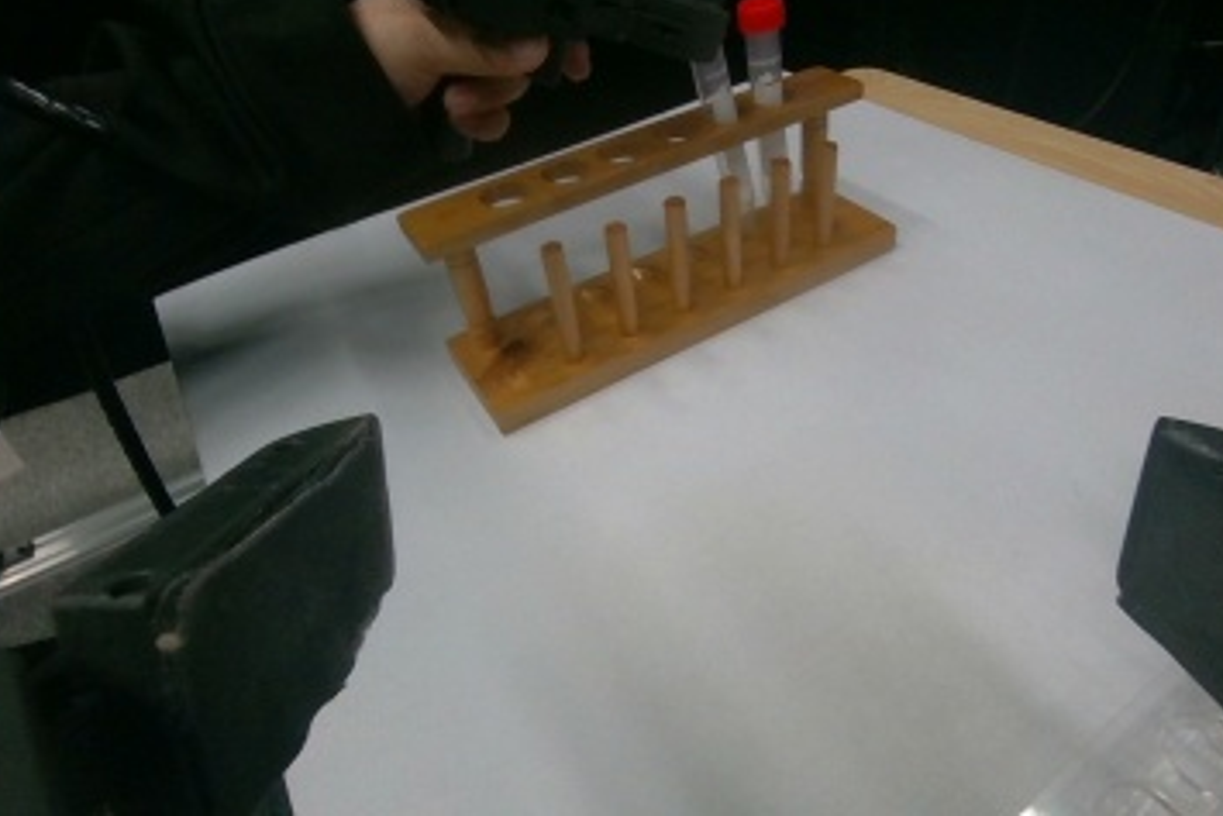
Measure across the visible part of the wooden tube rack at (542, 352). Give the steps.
Actual span ≈ 19.4 cm
Edges: (467, 317), (835, 171)
Apparent span = sqrt((835 - 467)^2 + (317 - 171)^2) = 396 px
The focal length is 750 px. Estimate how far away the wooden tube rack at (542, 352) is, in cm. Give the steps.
Depth = focal length * actual span / apparent span = 750 * 19.4 / 396 = 36.7 cm
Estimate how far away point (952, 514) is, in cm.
28.2
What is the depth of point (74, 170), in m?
0.298
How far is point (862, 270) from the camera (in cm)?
40.8
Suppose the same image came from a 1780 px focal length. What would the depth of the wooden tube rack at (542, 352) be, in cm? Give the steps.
Depth = focal length * actual span / apparent span = 1780 * 19.4 / 396 = 87.2 cm
